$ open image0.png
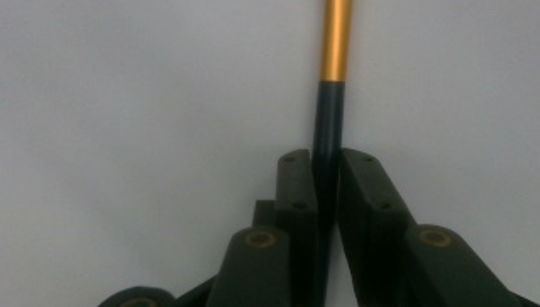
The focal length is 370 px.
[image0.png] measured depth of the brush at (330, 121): 10 cm
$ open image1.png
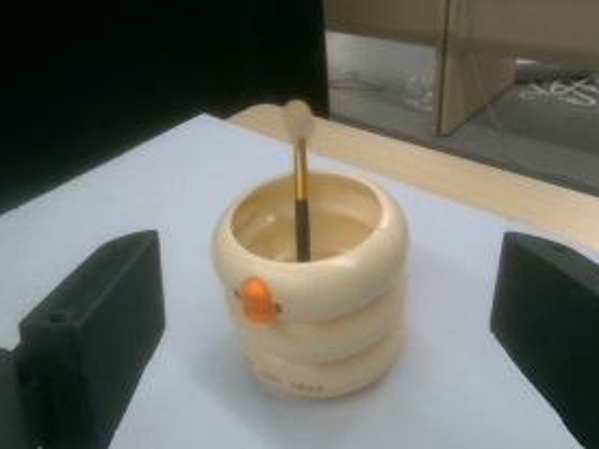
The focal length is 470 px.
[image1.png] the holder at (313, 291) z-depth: 21 cm
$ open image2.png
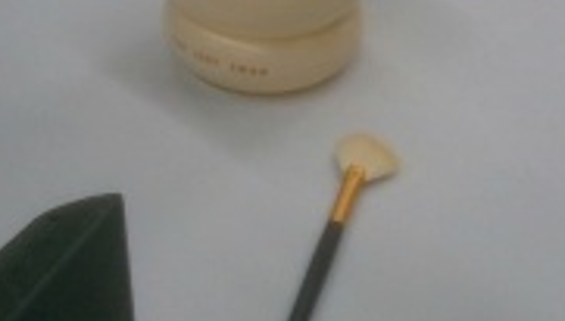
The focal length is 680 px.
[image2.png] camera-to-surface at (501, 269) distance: 27 cm
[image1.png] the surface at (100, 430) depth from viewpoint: 7 cm
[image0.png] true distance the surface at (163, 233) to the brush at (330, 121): 6 cm
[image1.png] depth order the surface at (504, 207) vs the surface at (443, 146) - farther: the surface at (443, 146)
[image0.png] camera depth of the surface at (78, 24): 12 cm
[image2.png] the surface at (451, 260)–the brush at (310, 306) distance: 6 cm
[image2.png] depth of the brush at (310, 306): 25 cm
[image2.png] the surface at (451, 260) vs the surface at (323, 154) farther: the surface at (323, 154)
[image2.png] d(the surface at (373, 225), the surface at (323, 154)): 5 cm
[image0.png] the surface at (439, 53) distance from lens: 11 cm
